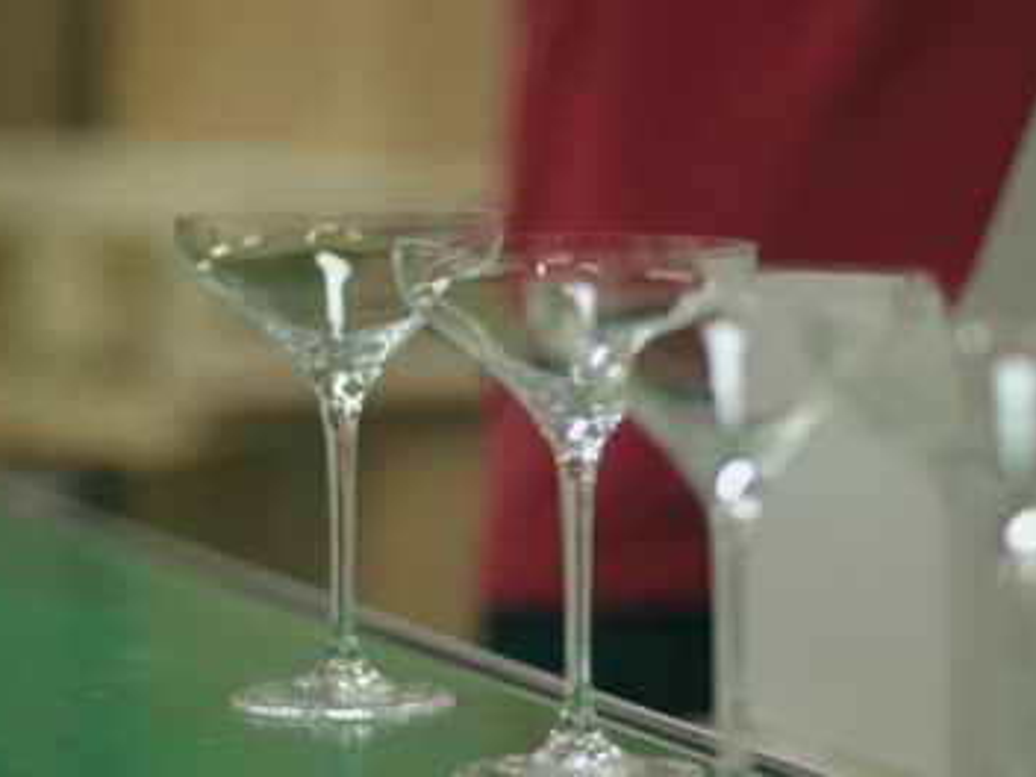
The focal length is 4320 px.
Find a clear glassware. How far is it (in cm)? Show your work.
Position in the image: (342, 366)
Edge pixels: (325, 213), (348, 719)
Apparent size = sqrt((348 - 325)**2 + (719 - 213)**2) = 507 px
Physical size ~ 16.4 cm
Depth = focal length * physical size / apparent size = 4320 * 16.4 / 507 = 139.7 cm
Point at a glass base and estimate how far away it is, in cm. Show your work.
Position in the image: (342, 696)
Edge pixels: (231, 699), (451, 696)
Apparent size = sqrt((451 - 231)**2 + (699 - 696)**2) = 220 px
Physical size ~ 7.4 cm
Depth = focal length * physical size / apparent size = 4320 * 7.4 / 220 = 145.3 cm
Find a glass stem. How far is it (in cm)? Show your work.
Position in the image: (342, 501)
Edge pixels: (342, 375), (342, 657)
Apparent size = 657 - 375 = 282 px
Physical size ~ 9.4 cm
Depth = focal length * physical size / apparent size = 4320 * 9.4 / 282 = 144.0 cm
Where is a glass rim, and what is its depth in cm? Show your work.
Position in the image: (345, 216)
Edge pixels: (175, 219), (504, 216)
Apparent size = sqrt((504 - 175)**2 + (219 - 216)**2) = 329 px
Physical size ~ 10.6 cm
Depth = focal length * physical size / apparent size = 4320 * 10.6 / 329 = 139.2 cm
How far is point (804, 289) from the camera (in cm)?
116.5
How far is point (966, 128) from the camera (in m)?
1.871
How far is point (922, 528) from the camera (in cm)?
172.8
